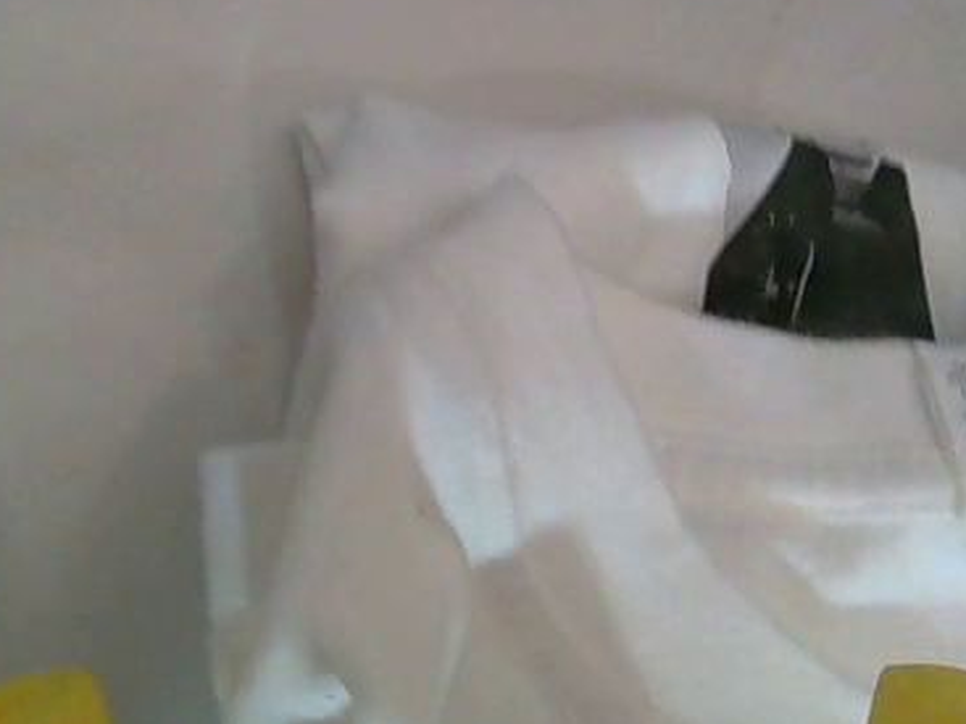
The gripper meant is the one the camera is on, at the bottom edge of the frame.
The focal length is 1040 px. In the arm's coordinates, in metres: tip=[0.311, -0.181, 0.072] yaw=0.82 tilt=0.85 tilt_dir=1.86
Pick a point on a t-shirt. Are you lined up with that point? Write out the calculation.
T-shirt: pixel (572, 572)
Where the gripper would land, going straight down: (292, 685)
Error right in the picture ≈ 0.024 m
Error up in the picture ≈ 0.014 m
Picture right, in the arm's axes = (cos(yaw), sin(yaw)) = (cos(0.82), sin(0.82)) = (0.682, 0.731)
Picture up, in the arm's axes = (-sin(yaw), cos(yaw)) = (-0.731, 0.682)
Move = error right * picture right + error up * picture up = 0.024 * (0.682, 0.731) + 0.014 * (-0.731, 0.682) = (0.006, 0.027) m
Goal = tip + move = (0.311, -0.181) + (0.006, 0.027) = (0.317, -0.154) m
Distance to move = sqrt(0.006^2 + 0.027^2) = 0.028 m
Lined up (within 0.02 m)? 0.028 >= 0.02, so no
